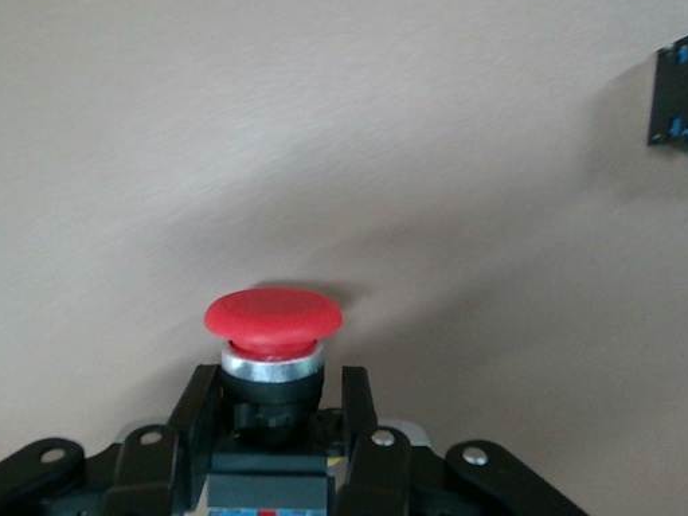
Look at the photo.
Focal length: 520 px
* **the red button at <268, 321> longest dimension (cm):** 3.8
